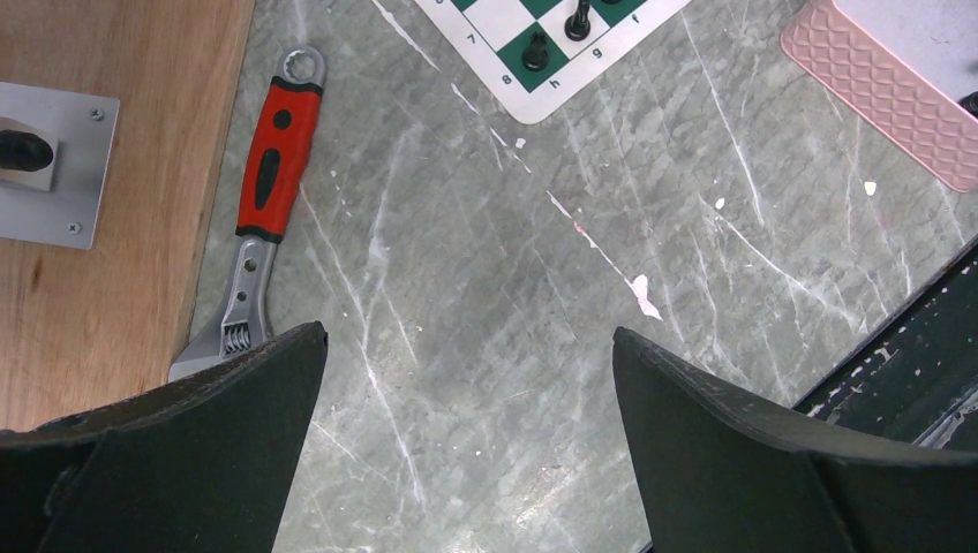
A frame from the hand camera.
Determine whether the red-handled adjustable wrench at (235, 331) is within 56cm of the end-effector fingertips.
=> yep
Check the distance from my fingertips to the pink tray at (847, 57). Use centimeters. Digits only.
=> 33.1
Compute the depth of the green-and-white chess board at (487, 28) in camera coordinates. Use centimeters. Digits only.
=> 34.3
